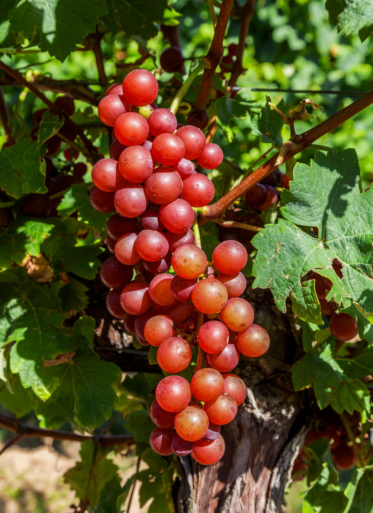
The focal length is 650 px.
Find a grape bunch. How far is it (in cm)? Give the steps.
Location: (191, 284)
Edges: (130, 72), (216, 460)
Apparent size = √((216 - 130)² + (460 - 72)²) = 397 px
Physical size ≈ 20.3 cm
Distance = focal length · physical size / apparent size = 650 · 20.3 / 397 = 33.2 cm
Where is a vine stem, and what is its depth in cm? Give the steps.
Location: (186, 86)
Edges: (170, 111), (204, 60)
Apparent size = √((204 - 170)² + (111 - 60)²) = 61 px
Physical size ≈ 3.3 cm
Distance = focal length · physical size / apparent size = 650 · 3.3 / 61 = 35.2 cm
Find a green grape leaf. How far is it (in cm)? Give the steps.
Location: (80, 385)
Edges: (71, 421), (94, 319)
Apparent size = √((94 - 71)² + (421 - 319)²) = 105 px
Physical size ≈ 7.1 cm
Distance = focal length · physical size / apparent size = 650 · 7.1 / 105 = 44.0 cm
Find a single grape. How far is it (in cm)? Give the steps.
Location: (135, 164)
Edges: (135, 145), (136, 183)
Apparent size = √((136 - 135)² + (183 - 145)²) = 38 px
Physical size ≈ 1.9 cm
Distance = focal length · physical size / apparent size = 650 · 1.9 / 38 = 32.5 cm
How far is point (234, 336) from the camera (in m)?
0.34
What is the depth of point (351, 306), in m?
0.35
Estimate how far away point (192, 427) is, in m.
0.32
